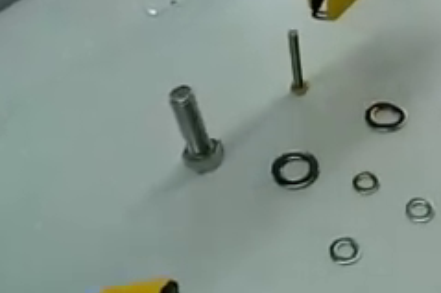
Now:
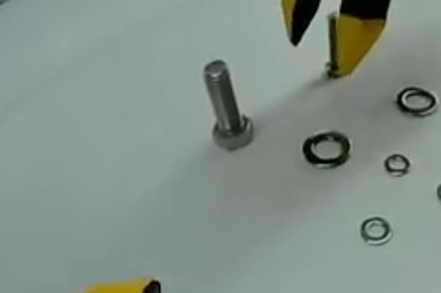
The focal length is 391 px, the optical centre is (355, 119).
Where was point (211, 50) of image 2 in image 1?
[181, 71]
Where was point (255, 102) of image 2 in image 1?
[223, 124]
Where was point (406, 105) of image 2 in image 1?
[375, 121]
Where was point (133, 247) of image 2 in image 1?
[110, 274]
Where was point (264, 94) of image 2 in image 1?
[232, 116]
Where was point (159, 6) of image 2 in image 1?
[131, 26]
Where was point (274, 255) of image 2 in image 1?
[245, 278]
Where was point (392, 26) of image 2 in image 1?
[361, 38]
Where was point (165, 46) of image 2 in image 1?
[136, 68]
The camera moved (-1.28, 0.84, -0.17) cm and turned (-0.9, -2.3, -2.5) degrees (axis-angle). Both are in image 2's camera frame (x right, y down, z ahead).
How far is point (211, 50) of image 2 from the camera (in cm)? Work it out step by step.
In image 1: (181, 71)
Lens distortion: too large to triangulate
Estimated depth ≈ 38.9 cm
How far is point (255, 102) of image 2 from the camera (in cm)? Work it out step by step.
In image 1: (223, 124)
Lens distortion: too large to triangulate
Estimated depth ≈ 32.4 cm
